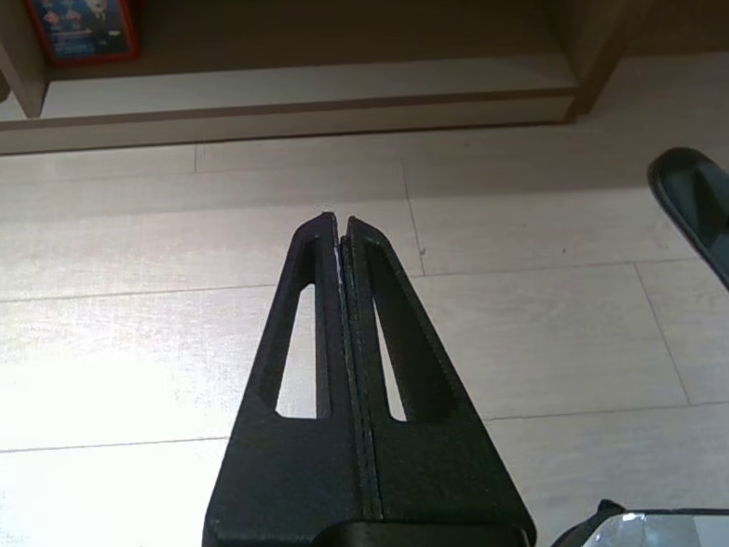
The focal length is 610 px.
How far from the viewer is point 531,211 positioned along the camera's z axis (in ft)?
2.92

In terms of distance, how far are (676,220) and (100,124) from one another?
0.83 metres

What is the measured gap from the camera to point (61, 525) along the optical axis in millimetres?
622

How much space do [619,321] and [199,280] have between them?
54.4cm

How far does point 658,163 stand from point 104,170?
814 millimetres

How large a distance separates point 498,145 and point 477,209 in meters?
0.12

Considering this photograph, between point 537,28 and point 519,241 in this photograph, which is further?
point 537,28

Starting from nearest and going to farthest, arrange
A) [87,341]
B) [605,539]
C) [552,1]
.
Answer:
[605,539] → [87,341] → [552,1]

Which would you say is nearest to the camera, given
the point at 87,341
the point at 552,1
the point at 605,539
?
the point at 605,539

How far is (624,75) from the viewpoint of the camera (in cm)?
102.9

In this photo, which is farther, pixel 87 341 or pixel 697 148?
pixel 697 148

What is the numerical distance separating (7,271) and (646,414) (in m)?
0.82

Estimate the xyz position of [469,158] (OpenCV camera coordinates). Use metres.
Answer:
(0.153, -0.171, 0.925)

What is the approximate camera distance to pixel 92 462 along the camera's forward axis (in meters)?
0.66

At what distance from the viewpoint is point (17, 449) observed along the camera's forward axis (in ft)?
2.14

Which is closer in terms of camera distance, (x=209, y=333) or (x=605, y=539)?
(x=605, y=539)

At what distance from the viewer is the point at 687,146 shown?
0.97 m

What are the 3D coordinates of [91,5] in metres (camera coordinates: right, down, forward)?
(-0.370, -0.366, 0.773)

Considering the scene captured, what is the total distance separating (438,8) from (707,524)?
2.582 feet

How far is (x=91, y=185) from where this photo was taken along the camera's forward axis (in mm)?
837

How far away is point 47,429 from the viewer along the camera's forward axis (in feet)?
2.19

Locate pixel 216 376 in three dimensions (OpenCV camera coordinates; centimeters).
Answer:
(-18.1, 12.5, 72.3)

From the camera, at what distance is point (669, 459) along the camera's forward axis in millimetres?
737
